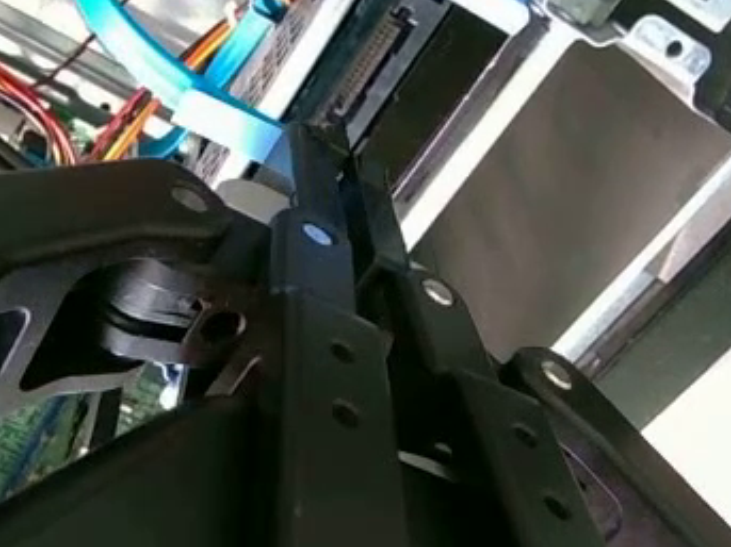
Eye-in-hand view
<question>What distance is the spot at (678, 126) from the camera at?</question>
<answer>20.2cm.</answer>
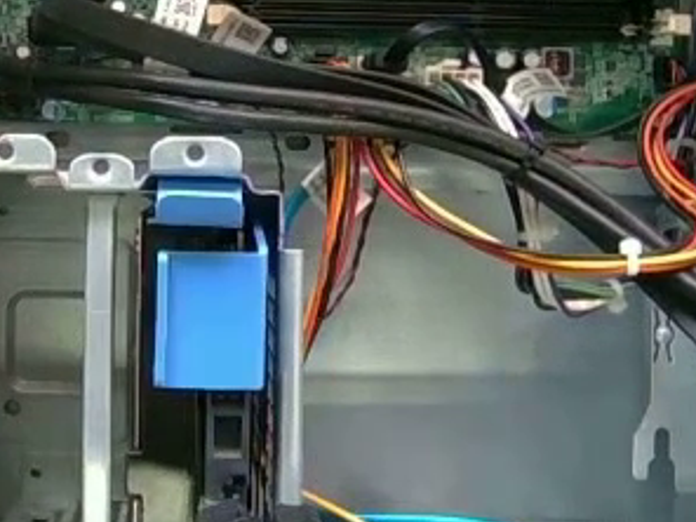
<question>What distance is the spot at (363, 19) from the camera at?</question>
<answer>31.0cm.</answer>
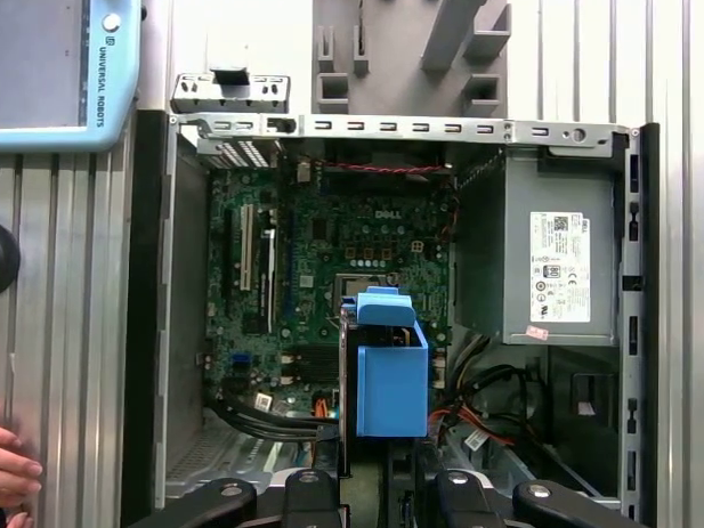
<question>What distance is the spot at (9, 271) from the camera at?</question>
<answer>46.7cm.</answer>
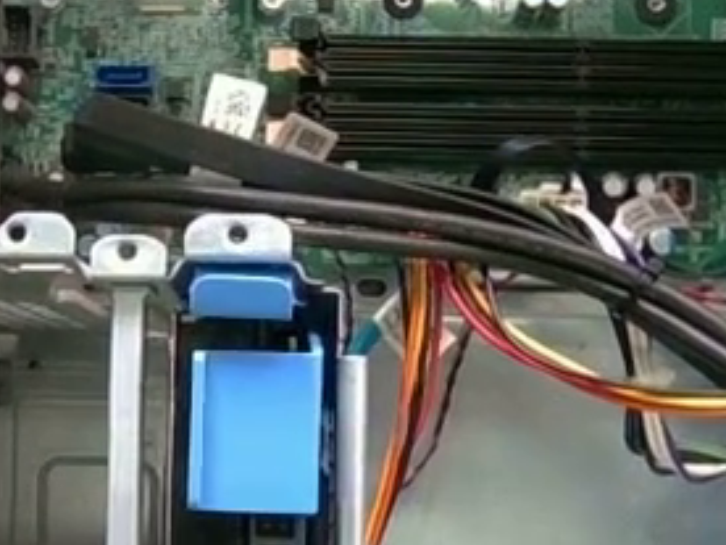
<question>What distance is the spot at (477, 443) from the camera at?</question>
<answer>32.5cm.</answer>
